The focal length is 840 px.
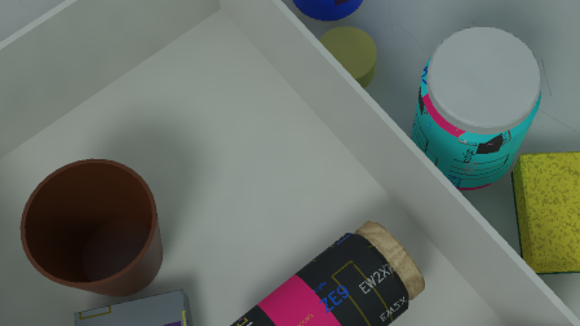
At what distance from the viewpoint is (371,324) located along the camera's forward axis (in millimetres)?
572

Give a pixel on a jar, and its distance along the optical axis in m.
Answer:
[477,104], 0.559 m

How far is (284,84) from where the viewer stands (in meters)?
0.705

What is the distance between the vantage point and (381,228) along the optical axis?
588mm

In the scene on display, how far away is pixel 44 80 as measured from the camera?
65.5 cm

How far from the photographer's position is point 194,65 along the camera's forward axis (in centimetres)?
71.7

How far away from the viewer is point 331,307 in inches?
22.14

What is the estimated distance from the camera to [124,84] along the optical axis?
0.714 metres

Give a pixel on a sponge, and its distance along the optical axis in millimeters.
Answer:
(558, 212), 611 millimeters

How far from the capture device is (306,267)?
59.2 centimetres
